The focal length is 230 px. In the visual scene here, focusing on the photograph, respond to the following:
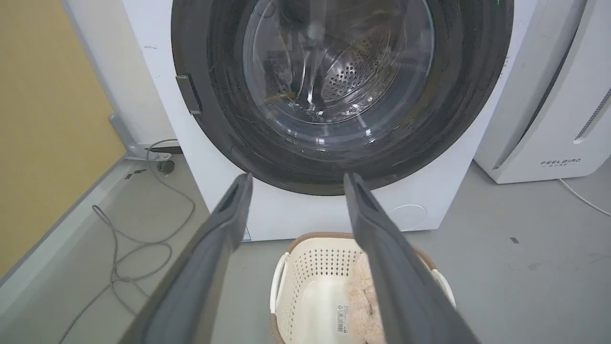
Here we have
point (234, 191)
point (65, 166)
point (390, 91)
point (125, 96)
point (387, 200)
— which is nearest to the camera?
point (234, 191)

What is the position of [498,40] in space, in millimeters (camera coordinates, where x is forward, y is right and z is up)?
(312, 274, 176)

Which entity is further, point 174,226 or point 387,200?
point 174,226

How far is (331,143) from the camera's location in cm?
48.2

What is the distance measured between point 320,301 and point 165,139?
94.4cm

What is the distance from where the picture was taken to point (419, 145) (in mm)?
427

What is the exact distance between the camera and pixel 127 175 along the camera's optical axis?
1024 millimetres

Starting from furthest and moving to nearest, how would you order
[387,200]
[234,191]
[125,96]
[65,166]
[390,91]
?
[125,96], [65,166], [387,200], [390,91], [234,191]

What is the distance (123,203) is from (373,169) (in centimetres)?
93.6

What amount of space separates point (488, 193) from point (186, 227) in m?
1.019

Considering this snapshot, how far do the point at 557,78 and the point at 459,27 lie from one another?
0.494 metres

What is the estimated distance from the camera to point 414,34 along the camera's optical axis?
1.221ft

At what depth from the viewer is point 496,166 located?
0.786m

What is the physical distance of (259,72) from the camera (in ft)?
1.322

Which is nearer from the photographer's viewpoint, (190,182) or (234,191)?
(234,191)

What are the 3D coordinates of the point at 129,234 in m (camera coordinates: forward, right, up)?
(0.755, -0.572, -0.226)

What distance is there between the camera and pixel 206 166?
0.493 metres

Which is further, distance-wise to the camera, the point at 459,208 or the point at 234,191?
the point at 459,208

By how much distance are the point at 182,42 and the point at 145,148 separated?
2.952 ft

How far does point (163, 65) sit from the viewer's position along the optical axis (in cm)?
36.5

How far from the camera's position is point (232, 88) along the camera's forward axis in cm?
38.6

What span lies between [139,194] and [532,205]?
1406 millimetres

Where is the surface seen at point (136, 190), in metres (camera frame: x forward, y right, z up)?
(0.937, -0.676, -0.100)
